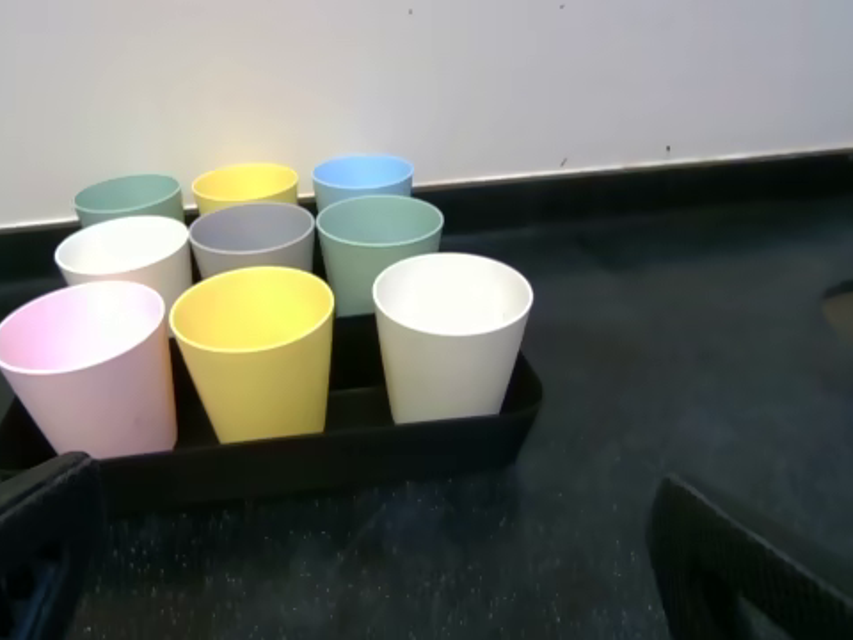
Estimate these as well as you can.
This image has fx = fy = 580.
If a text caption were centered exactly between the yellow cup seen at (x=253, y=317) and the white cup seen at (x=454, y=299), on which side of the caption would the yellow cup seen at (x=253, y=317) be: left or right? left
After img = np.flipud(img), which side of the yellow cup seen at (x=253, y=317) is the white cup seen at (x=454, y=299) on, right or left? right
Looking at a transparency of this image from its reverse side, is the pink cup seen at (x=79, y=347) to the right or left? right
Someone directly in front of the camera, looking back at it, wants to face the pink cup seen at (x=79, y=347). Should they turn right or left? right
